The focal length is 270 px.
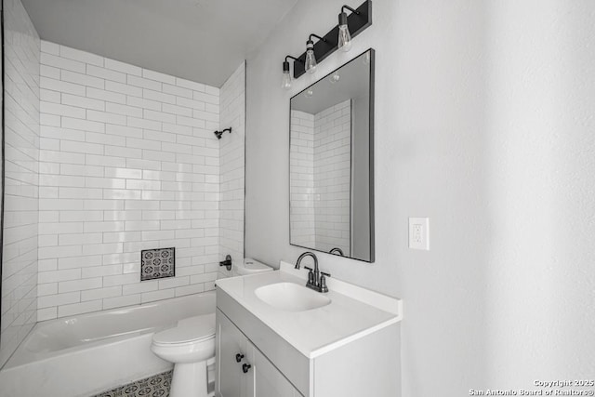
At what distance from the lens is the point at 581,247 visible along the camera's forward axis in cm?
67

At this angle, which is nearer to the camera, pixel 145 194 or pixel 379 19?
pixel 379 19

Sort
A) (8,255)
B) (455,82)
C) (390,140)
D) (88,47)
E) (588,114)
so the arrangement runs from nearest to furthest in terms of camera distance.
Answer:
(588,114) < (455,82) < (390,140) < (8,255) < (88,47)

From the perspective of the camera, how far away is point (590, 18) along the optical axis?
665 mm

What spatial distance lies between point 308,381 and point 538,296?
0.70 m

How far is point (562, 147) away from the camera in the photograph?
705 millimetres

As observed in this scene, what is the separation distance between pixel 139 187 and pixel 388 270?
7.89 feet

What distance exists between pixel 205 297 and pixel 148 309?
52cm

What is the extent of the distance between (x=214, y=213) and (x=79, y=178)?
121cm

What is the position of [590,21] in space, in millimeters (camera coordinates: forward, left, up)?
(665, -725, 437)

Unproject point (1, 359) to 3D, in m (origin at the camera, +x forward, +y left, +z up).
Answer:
(1.54, 1.70, -0.92)

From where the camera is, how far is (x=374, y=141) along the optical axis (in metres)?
1.21

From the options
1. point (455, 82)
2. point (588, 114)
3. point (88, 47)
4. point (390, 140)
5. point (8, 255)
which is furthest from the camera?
point (88, 47)

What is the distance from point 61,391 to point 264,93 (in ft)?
7.95

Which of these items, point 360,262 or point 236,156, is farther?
point 236,156

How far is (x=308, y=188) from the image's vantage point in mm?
1638

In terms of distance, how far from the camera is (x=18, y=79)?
175cm

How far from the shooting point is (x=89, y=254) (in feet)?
7.68

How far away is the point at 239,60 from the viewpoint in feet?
8.18

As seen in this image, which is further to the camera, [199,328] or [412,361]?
[199,328]

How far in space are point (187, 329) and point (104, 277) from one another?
3.79 feet

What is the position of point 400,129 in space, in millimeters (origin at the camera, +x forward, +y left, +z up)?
(1106, -423, 283)

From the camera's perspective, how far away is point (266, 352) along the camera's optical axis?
106cm
